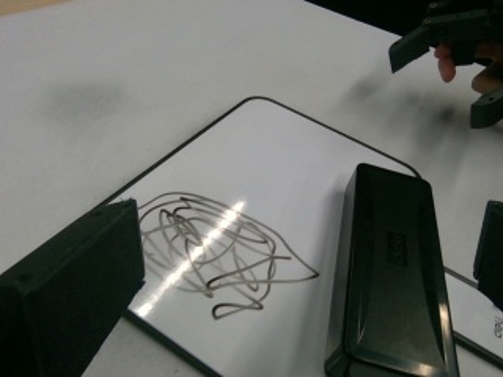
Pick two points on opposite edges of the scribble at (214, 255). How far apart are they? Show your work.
True size ≈ 5.8 cm
Edges: (180, 290), (251, 219)
Apparent size = √((251 − 180)² + (290 − 219)²) = 100 px
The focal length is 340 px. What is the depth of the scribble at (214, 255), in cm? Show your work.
Distance from the camera = focal length × true size ÷ apparent size = 340 × 5.8 ÷ 100 = 19.7 cm
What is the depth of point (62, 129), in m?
0.233
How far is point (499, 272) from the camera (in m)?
0.080
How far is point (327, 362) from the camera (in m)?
0.151
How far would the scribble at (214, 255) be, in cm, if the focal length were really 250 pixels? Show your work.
Distance from the camera = focal length × true size ÷ apparent size = 250 × 5.8 ÷ 100 = 14.5 cm
